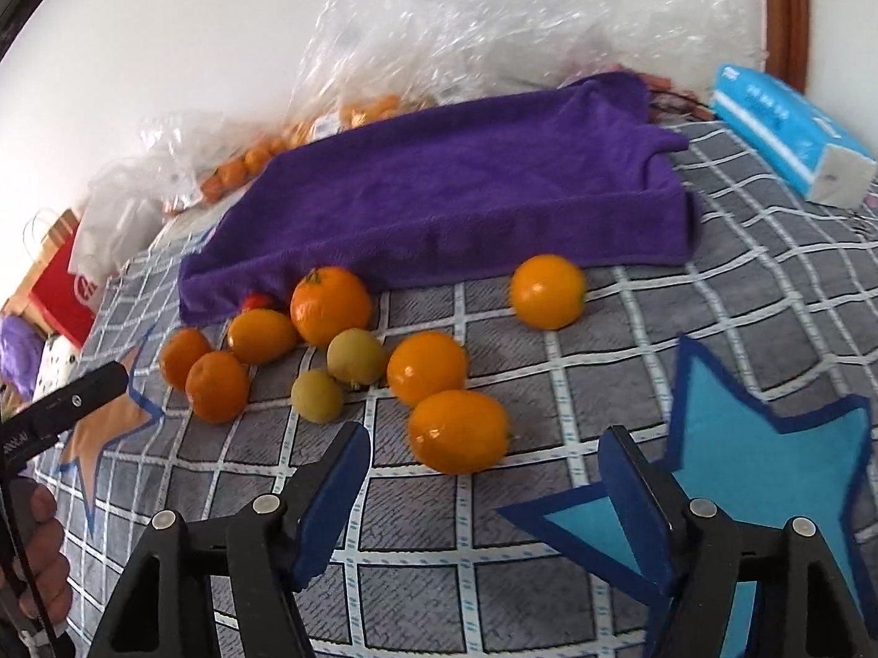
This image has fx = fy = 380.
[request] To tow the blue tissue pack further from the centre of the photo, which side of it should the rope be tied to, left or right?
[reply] right
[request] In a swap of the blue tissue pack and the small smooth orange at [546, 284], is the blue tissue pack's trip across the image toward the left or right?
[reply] left
